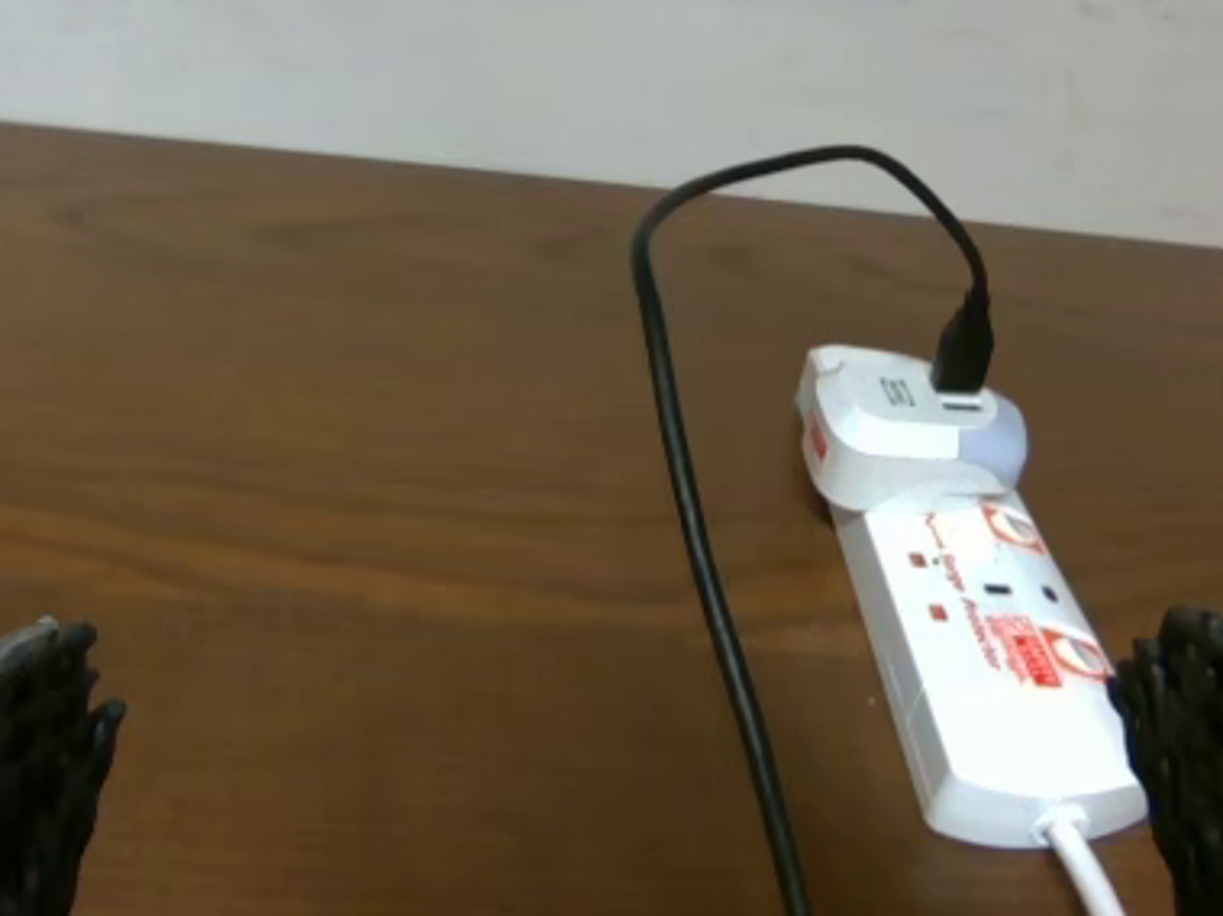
Question: length the white adapter at pixel x=992, y=653 please
Measure in millimetres. Just the number.
Answer: 158

Question: What is the depth value of the white adapter at pixel x=992, y=653? Measure in millimetres. Just the number.
Answer: 302

